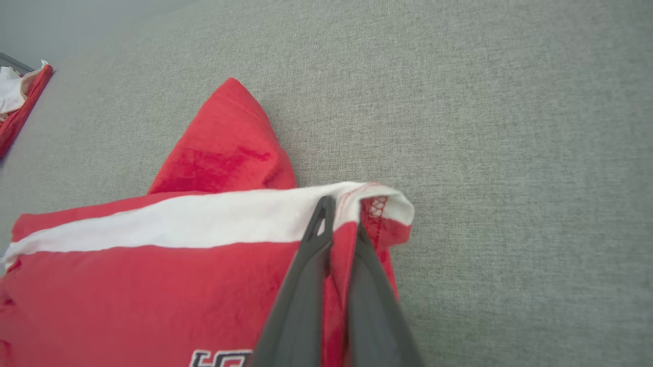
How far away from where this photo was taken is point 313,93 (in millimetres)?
176

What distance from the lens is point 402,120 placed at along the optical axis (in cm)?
15.0

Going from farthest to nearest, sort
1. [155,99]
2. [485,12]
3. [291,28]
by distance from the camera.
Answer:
[155,99] > [291,28] > [485,12]

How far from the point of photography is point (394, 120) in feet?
0.497

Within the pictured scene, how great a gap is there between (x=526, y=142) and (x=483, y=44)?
0.224ft

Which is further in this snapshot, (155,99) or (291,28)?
(155,99)

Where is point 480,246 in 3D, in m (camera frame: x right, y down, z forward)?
(0.075, 0.031, 0.120)

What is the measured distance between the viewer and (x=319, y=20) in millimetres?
199

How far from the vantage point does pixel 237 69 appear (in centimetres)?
20.9

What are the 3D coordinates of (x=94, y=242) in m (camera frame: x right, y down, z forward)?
(-0.135, 0.035, 0.143)

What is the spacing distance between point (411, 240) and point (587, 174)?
8.9 cm

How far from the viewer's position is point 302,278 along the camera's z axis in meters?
0.068

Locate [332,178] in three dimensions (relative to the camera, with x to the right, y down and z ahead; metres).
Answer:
(0.005, -0.003, 0.153)

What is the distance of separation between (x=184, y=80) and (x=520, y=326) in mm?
294

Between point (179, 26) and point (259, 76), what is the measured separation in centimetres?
15.7

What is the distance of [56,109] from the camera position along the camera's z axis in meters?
0.310

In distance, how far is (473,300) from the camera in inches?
4.57

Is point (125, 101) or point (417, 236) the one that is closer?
point (417, 236)

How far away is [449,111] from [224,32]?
216 millimetres

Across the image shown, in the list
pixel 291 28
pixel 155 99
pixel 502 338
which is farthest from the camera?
pixel 155 99

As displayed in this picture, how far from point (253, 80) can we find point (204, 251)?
137mm

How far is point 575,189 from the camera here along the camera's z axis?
0.376 feet

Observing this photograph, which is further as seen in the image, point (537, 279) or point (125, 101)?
point (125, 101)
